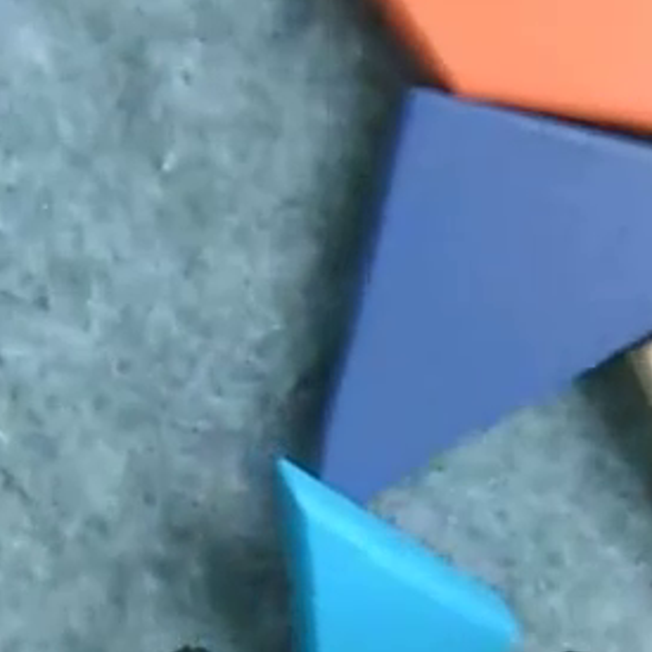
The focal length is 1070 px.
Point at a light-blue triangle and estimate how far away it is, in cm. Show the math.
Position in the image: (385, 634)
Endpoints: (292, 646), (516, 624)
Apparent span = sqrt((516 - 292)^2 + (646 - 624)^2) = 225 px
True span: about 2.5 cm
Distance from the camera = focal length * true span / apparent span = 1070 * 2.5 / 225 = 11.9 cm
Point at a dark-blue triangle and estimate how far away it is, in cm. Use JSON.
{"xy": [525, 269], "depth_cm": 11.0}
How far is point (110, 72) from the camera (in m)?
0.114
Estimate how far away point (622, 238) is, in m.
0.109
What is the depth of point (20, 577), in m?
0.125
